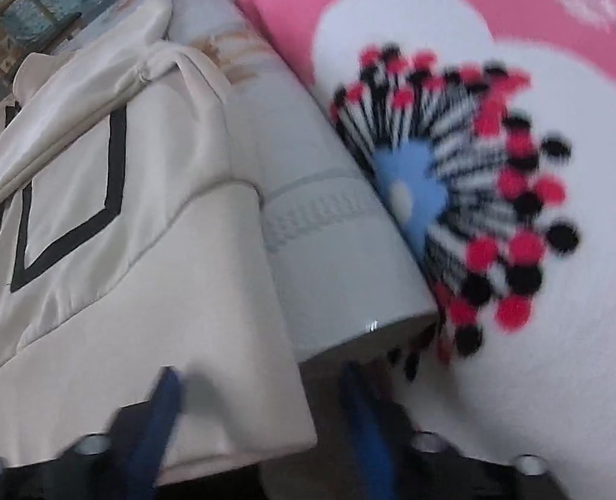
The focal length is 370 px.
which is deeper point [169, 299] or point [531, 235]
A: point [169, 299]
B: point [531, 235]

A

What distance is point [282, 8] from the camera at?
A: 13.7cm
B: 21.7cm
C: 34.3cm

B

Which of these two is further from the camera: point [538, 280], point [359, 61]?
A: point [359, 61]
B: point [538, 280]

A

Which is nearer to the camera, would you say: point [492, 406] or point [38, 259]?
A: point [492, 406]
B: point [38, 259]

A

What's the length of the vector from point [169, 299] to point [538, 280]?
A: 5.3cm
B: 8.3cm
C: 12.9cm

C

